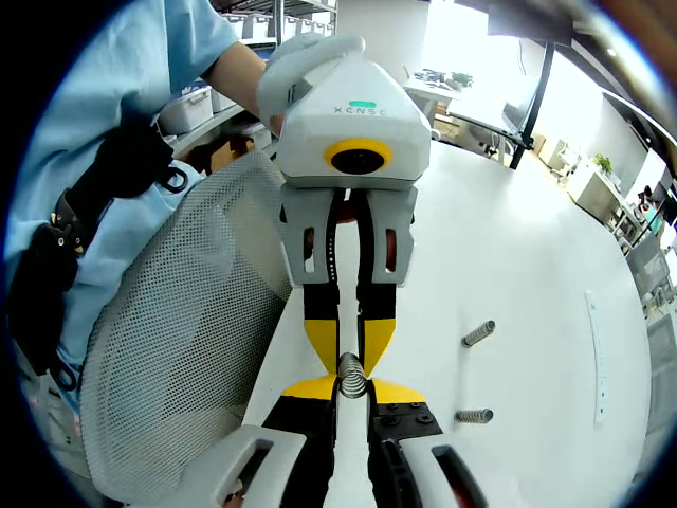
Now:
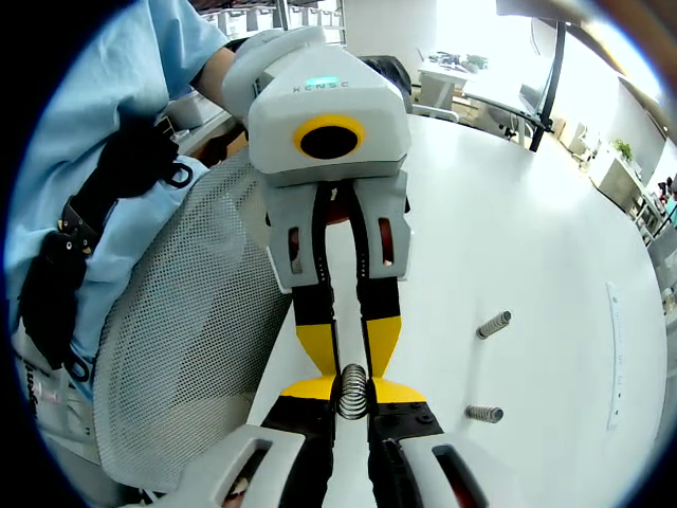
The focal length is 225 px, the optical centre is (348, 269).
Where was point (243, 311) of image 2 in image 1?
[233, 322]
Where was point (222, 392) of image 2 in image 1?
[212, 404]
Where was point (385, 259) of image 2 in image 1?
[388, 267]
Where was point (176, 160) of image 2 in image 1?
[171, 164]
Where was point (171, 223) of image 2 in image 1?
[165, 229]
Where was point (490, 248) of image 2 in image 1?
[472, 262]
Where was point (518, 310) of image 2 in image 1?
[502, 319]
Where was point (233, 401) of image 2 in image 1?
[222, 415]
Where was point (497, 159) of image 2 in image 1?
[480, 176]
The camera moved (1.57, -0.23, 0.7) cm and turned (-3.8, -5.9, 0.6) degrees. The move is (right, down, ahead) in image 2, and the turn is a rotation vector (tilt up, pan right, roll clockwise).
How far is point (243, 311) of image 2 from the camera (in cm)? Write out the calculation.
In image 1: (233, 322)
Lens distortion: too large to triangulate
Depth by eye ~ 25.1 cm
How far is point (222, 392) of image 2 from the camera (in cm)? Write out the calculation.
In image 1: (212, 404)
Lens distortion: too large to triangulate
Depth by eye ~ 20.7 cm
